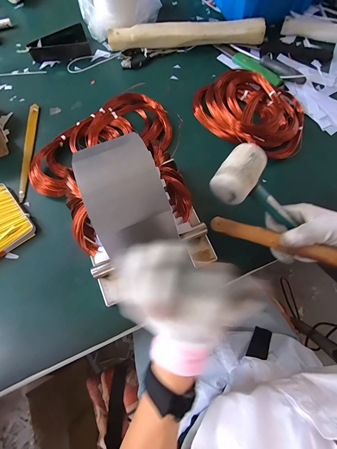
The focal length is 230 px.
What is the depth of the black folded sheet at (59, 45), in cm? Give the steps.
Edges: (32, 58), (86, 37)
Actual size ≈ 12.8 cm
Apparent size = sqrt((86 - 32)^2 + (58 - 37)^2) = 58 px
Distance = focal length * actual size / apparent size = 230 * 12.8 / 58 = 50.8 cm
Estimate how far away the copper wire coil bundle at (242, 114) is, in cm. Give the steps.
Edges: (194, 93), (302, 136)
Actual size ≈ 22.5 cm
Apparent size = sqrt((302 - 194)^2 + (136 - 93)^2) = 116 px
Distance = focal length * actual size / apparent size = 230 * 22.5 / 116 = 44.6 cm
